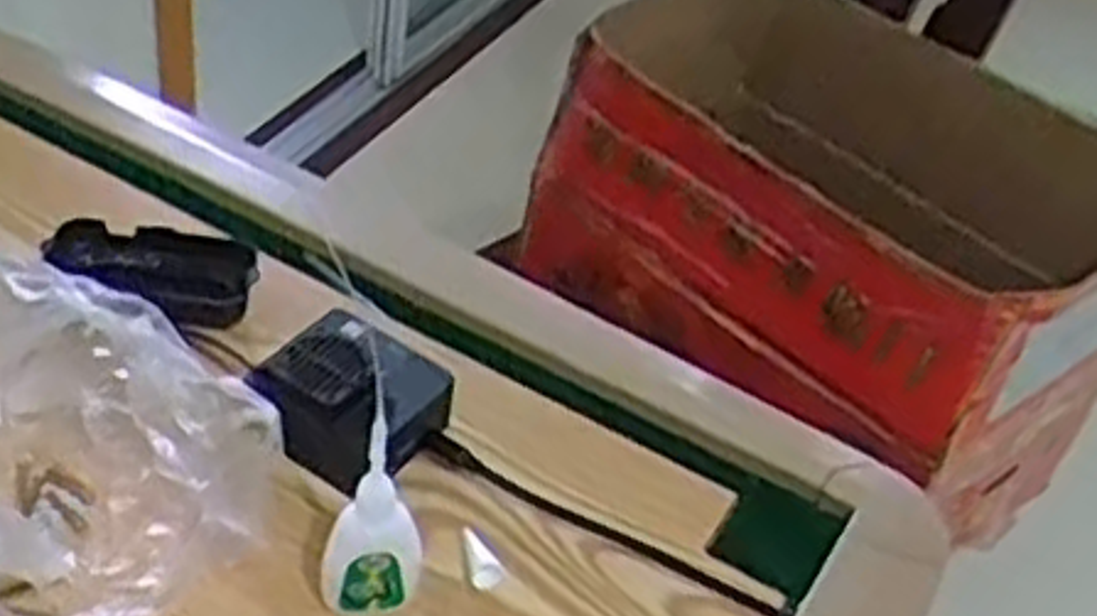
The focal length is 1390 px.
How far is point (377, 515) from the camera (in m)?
0.54
